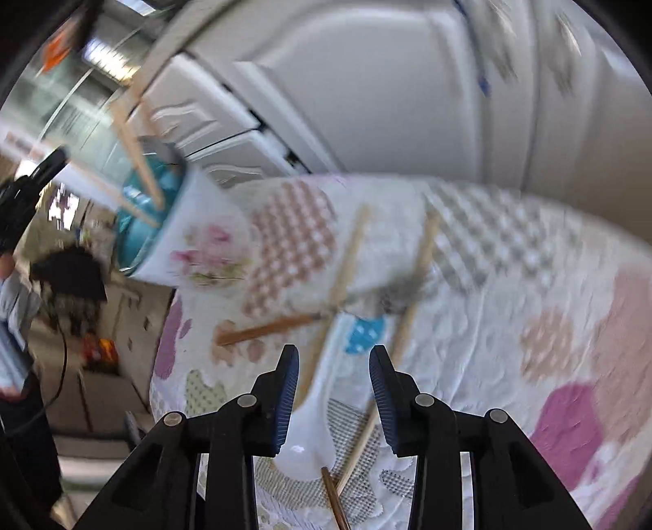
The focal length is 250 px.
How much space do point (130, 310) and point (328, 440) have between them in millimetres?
2237

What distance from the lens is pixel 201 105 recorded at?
0.320m

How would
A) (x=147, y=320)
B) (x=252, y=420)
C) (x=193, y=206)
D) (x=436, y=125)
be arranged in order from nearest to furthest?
(x=252, y=420)
(x=193, y=206)
(x=436, y=125)
(x=147, y=320)

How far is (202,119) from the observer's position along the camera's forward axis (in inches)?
14.29

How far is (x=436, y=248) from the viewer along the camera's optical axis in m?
0.167

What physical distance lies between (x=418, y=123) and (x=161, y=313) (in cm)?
162.7

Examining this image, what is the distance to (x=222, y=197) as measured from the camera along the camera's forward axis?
0.653 ft

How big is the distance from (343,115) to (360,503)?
46.5 cm

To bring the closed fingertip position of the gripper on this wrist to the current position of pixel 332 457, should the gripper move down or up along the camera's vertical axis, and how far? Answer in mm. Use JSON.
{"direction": "down", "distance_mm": 88}

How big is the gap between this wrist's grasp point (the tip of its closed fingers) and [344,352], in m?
0.050

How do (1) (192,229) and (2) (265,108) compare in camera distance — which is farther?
(2) (265,108)

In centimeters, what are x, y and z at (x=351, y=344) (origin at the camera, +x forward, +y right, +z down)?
(17.8, 1.6, 3.9)

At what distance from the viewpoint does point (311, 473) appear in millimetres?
154

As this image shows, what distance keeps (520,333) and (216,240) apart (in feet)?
0.775

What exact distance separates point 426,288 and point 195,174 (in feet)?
0.641

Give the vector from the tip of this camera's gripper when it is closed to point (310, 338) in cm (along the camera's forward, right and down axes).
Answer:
(6.5, -1.6, 0.2)

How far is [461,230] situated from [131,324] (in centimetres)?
221.8

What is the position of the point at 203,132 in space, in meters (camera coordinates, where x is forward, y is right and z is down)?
(0.410, -0.269, -0.336)

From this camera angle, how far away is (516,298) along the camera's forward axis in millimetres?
132

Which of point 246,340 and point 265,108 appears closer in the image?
point 246,340

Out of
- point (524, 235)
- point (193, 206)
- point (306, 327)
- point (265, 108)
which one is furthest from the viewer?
point (265, 108)

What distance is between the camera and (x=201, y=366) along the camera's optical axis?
0.246 meters

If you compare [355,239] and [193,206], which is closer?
[193,206]

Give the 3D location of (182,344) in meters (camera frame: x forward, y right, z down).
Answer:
(0.274, -0.185, 0.069)

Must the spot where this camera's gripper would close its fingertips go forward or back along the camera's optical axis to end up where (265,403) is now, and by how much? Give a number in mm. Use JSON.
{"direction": "back", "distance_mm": 52}

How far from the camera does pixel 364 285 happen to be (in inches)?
7.31

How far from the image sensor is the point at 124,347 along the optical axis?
1.542 meters
